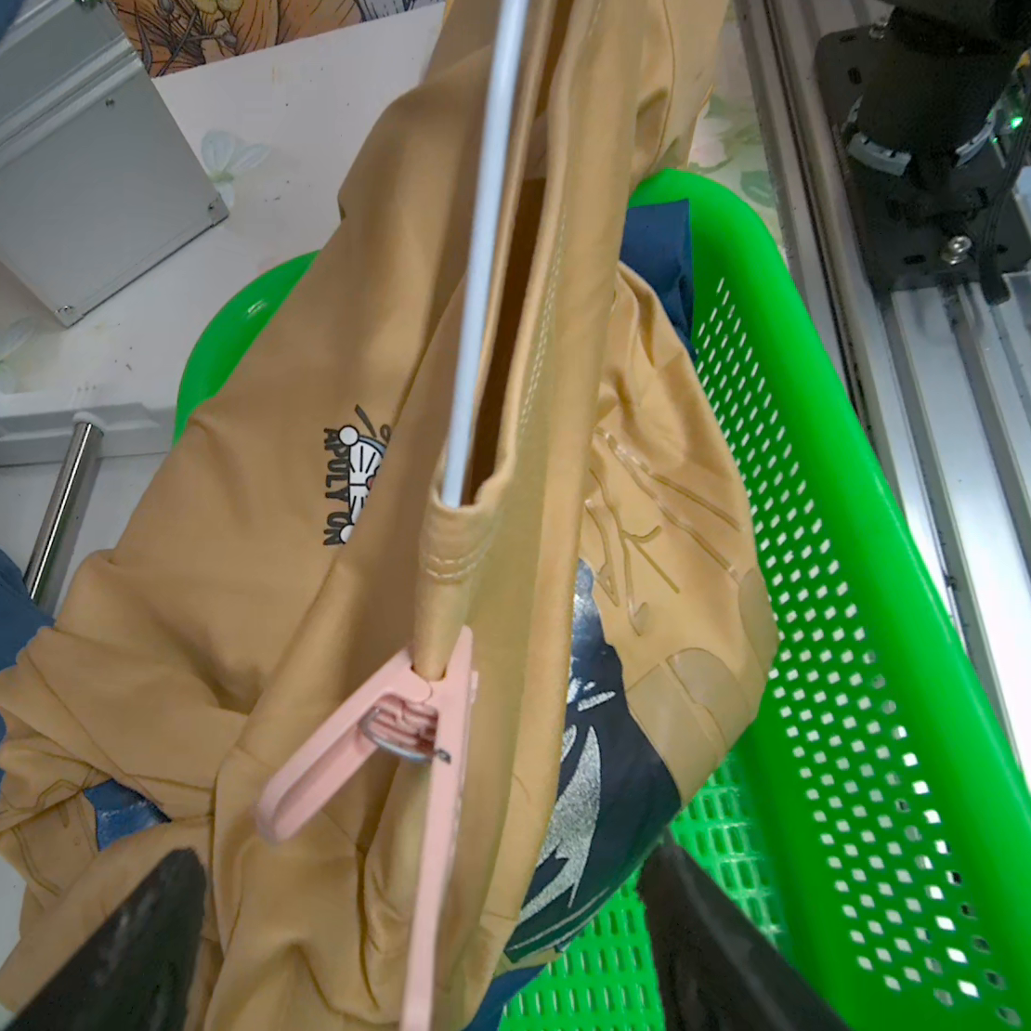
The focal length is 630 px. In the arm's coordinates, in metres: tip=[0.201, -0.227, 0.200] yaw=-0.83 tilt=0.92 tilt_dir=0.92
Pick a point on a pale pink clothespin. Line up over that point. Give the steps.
Pale pink clothespin: pixel (398, 738)
Spot straight below the gripper: (489, 872)
Error right in the picture ≈ -0.012 m
Error up in the picture ≈ 0.024 m
Picture right, in the arm's axes = (cos(yaw), sin(yaw)) = (cos(-0.83), sin(-0.83)) = (0.675, -0.738)
Picture up, in the arm's axes = (-sin(yaw), cos(yaw)) = (0.738, 0.675)
Move = error right × picture right + error up × picture up = -0.012 × (0.675, -0.738) + 0.024 × (0.738, 0.675) = (0.010, 0.025) m
Goal = tip + move = (0.201, -0.227) + (0.010, 0.025) = (0.211, -0.202) m
Distance to move = √(0.010² + 0.025²) = 0.027 m
Lined up to begin with (within 0.02 m)? 0.027 ≥ 0.02, so no
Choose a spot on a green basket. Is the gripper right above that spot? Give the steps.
Green basket: pixel (911, 717)
Spot straight below the gripper: (489, 872)
Error right in the picture ≈ 0.117 m
Error up in the picture ≈ 0.036 m
Picture right, in the arm's axes = (cos(yaw), sin(yaw)) = (cos(-0.83), sin(-0.83)) = (0.675, -0.738)
Picture up, in the arm's axes = (-sin(yaw), cos(yaw)) = (0.738, 0.675)
Move = error right × picture right + error up × picture up = 0.117 × (0.675, -0.738) + 0.036 × (0.738, 0.675) = (0.106, -0.062) m
Goal = tip + move = (0.201, -0.227) + (0.106, -0.062) = (0.307, -0.289) m
Distance to move = √(0.106² + (-0.062)²) = 0.123 m
Lined up (within 0.02 m)? 0.123 ≥ 0.02, so no
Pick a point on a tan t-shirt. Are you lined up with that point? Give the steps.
Tan t-shirt: pixel (235, 622)
Spot straight below the gripper: (489, 872)
Error right in the picture ≈ -0.095 m
Error up in the picture ≈ 0.073 m
Picture right, in the arm's axes = (cos(yaw), sin(yaw)) = (cos(-0.83), sin(-0.83)) = (0.675, -0.738)
Picture up, in the arm's axes = (-sin(yaw), cos(yaw)) = (0.738, 0.675)
Move = error right × picture right + error up × picture up = -0.095 × (0.675, -0.738) + 0.073 × (0.738, 0.675) = (-0.010, 0.119) m
Goal = tip + move = (0.201, -0.227) + (-0.010, 0.119) = (0.191, -0.108) m
Distance to move = √((-0.010)² + 0.119²) = 0.119 m
Lined up (within 0.02 m)? 0.119 ≥ 0.02, so no
